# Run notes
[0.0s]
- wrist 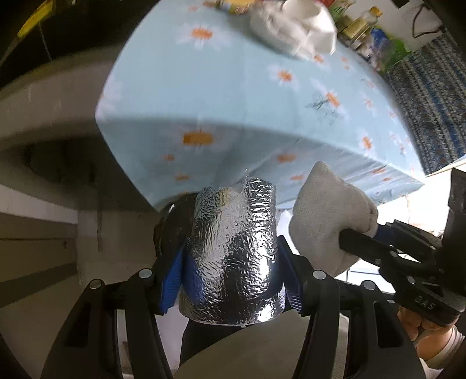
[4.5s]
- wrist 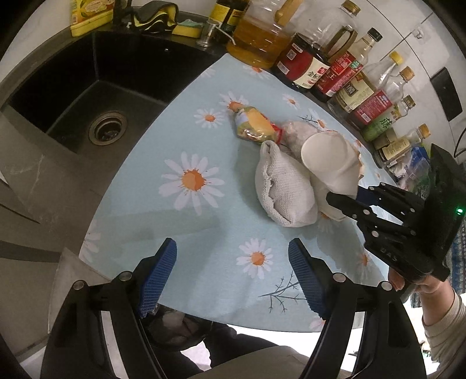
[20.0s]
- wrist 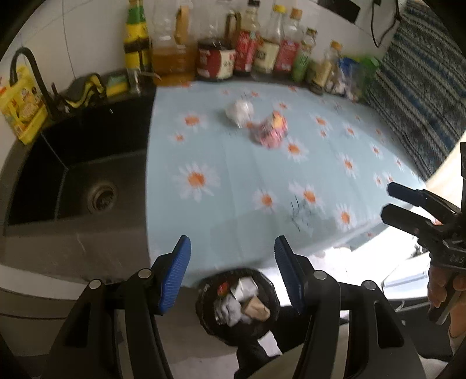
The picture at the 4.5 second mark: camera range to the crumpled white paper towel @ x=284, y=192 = 16.4 cm.
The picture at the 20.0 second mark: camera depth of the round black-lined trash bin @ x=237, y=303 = 48.0 cm.
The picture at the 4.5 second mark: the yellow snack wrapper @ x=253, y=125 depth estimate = 20.8 cm.
